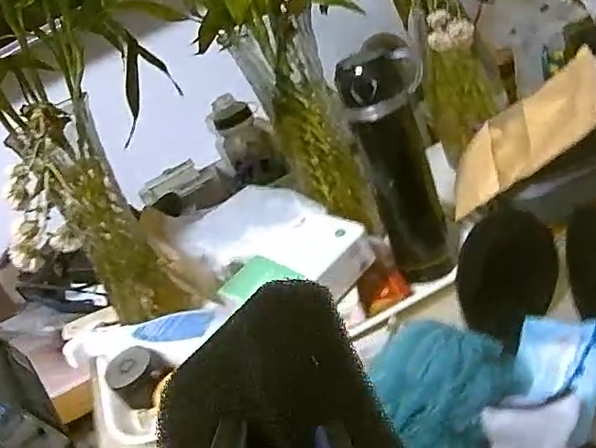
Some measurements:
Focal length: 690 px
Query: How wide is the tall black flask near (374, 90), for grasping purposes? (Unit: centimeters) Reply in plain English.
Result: The width across the tall black flask near (374, 90) works out to 5.8cm.
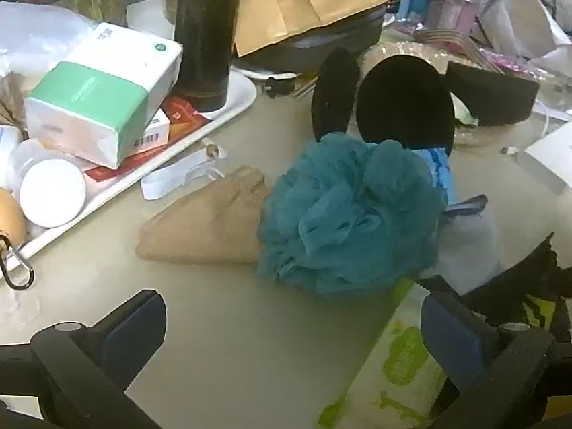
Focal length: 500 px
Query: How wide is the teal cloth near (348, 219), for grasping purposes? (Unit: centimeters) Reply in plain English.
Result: The width across the teal cloth near (348, 219) works out to 11.9cm.
